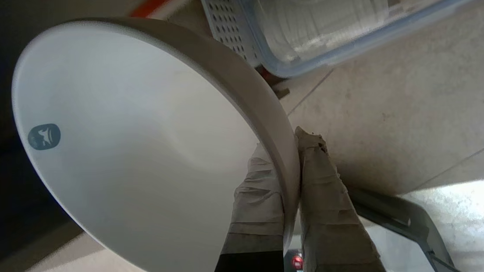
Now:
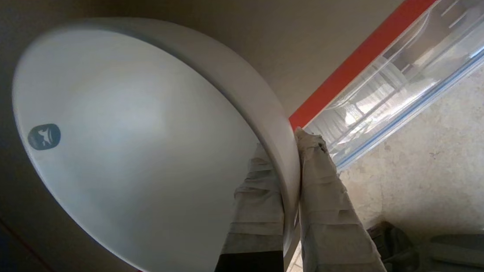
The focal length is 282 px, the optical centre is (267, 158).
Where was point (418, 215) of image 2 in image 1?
[349, 167]
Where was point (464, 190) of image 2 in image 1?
[395, 157]
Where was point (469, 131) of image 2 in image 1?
[422, 104]
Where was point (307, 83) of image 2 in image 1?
out of view
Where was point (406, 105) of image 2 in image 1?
[375, 30]
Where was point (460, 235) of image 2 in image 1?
[375, 192]
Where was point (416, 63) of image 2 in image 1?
out of view
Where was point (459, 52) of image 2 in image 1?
out of view
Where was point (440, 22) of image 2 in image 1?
out of view
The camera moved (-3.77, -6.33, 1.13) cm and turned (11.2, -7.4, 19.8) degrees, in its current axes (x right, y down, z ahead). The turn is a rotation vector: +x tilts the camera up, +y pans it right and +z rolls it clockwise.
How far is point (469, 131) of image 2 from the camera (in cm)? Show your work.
Same point in image 1: (422, 104)
Lens distortion: small
Without the rotation = (422, 104) rotated by (-11.2, 7.4, -19.8) degrees = (446, 99)
Parallax in y = 99 - 131 = -32 px
Pixels from centre = 99 - 158 = -59 px
Depth = (focal length * move down - pixels from centre * move ahead) / parallax = (282 * (-6.33) - (-59) * 1.13) / (-32) = (-1785.06 - (-66.67)) / (-32) = -1718.39 / (-32) = 53.7 cm
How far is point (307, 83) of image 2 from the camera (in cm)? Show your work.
Same point in image 1: out of view, so can't triangulate
Depth ≈ 13.9 cm
